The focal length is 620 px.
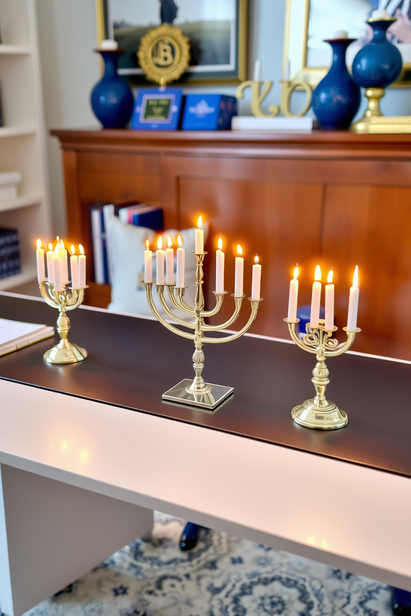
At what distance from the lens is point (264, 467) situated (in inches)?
41.9

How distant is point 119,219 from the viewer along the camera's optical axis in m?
2.68

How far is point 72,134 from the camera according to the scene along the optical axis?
9.41 ft

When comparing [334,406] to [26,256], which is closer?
[334,406]

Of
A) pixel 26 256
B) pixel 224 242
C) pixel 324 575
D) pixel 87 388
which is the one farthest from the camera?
pixel 26 256

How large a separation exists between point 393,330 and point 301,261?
443 millimetres

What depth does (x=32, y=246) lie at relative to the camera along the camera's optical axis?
11.3 feet

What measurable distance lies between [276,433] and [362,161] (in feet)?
4.61

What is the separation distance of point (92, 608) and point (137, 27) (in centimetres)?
256

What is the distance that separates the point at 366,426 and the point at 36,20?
2799 mm

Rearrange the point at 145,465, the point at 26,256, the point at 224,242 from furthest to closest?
the point at 26,256 → the point at 224,242 → the point at 145,465

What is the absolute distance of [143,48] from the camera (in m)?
3.01

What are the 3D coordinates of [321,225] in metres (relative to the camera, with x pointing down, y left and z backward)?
(-0.32, -0.45, -2.40)

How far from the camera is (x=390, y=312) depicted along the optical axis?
2.34 metres

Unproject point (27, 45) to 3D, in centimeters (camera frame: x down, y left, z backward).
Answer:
(-133, 90, -311)

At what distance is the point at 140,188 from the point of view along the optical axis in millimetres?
2826

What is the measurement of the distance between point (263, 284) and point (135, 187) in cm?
76

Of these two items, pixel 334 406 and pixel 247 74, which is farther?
pixel 247 74

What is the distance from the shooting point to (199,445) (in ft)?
3.73

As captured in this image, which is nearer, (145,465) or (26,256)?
(145,465)

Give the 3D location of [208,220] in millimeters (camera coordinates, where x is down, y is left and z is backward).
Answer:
(-379, -12, -2658)

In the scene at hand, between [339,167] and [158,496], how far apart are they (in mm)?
1655

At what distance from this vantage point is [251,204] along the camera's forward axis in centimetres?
253
